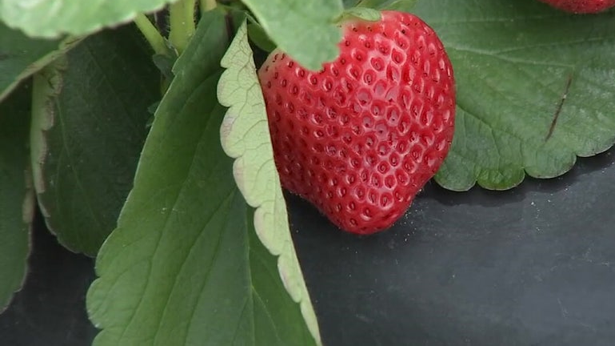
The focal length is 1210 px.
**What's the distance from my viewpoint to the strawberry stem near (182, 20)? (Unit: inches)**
9.2 inches

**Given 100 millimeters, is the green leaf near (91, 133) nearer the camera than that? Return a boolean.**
false

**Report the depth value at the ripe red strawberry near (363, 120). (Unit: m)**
0.234 meters

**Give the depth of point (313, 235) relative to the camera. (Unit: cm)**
26.1 centimeters

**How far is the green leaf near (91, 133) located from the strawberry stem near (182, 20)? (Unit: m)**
0.041 meters

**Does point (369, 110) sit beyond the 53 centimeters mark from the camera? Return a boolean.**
false

